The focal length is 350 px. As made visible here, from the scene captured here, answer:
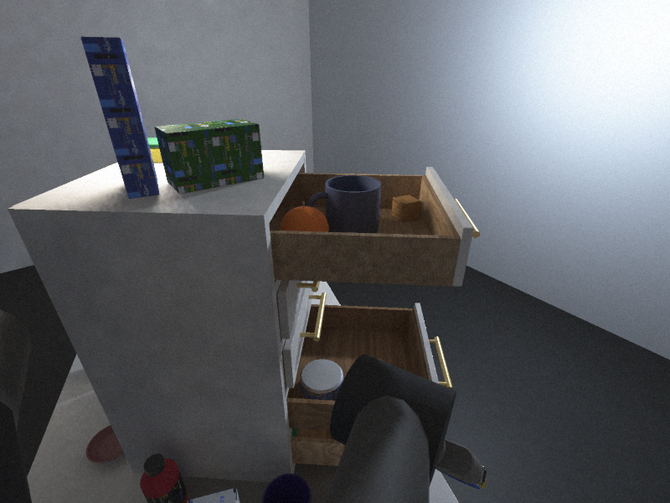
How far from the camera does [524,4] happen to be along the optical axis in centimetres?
200.8

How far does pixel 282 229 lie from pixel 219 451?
42.4 cm

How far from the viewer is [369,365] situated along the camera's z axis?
414mm

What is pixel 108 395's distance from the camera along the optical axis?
22.36 inches

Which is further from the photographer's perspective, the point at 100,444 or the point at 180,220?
the point at 100,444

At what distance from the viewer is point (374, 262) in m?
0.449

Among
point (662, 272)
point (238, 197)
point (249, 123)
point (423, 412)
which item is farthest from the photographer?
point (662, 272)

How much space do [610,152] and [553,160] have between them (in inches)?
11.20

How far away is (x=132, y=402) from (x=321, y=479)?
1.206 ft

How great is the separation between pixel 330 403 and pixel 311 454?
14.9 centimetres

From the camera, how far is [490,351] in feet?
6.597

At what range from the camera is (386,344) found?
0.803 m

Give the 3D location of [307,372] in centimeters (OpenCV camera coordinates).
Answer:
(-5.3, 23.7, 68.5)

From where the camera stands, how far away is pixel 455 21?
7.712ft

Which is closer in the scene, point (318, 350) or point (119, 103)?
point (119, 103)

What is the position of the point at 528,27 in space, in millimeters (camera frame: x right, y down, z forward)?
(1122, -1296, 2024)

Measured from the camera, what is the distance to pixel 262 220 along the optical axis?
1.310ft
